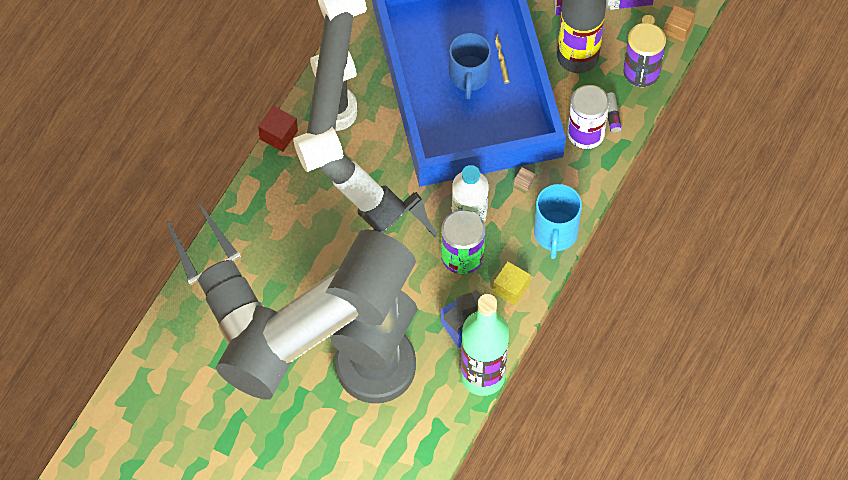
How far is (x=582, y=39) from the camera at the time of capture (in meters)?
4.349

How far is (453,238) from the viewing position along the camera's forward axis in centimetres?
419.7

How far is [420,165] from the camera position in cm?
429.5

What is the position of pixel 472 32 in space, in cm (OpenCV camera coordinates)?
(8.7, -37.3, 449.0)

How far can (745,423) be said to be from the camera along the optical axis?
5.086 m

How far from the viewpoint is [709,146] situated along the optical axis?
535.7cm

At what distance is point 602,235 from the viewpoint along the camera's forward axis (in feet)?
17.277

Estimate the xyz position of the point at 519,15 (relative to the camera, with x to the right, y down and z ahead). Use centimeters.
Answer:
(17.1, -40.1, 445.8)

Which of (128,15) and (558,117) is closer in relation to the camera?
(558,117)

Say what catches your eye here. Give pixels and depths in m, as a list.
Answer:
- block [524, 179]: 4.338 m
- bottle [470, 192]: 4.213 m

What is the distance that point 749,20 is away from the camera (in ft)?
18.012

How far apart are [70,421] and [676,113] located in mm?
1452

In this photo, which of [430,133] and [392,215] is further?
[430,133]

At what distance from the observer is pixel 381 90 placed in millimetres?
4443

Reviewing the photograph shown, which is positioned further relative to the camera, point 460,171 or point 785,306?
point 785,306

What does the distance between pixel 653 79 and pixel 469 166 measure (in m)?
0.432

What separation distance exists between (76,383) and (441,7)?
119.8 centimetres

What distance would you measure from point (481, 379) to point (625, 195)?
1.266 metres
